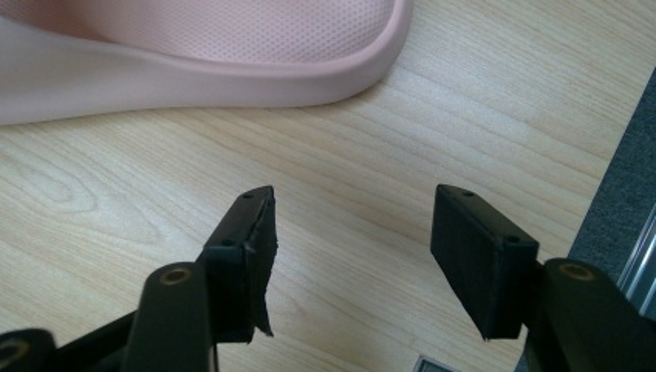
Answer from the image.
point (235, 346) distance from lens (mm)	161
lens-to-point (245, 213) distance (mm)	86
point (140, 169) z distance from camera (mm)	167
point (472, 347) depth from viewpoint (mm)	158
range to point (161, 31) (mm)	141
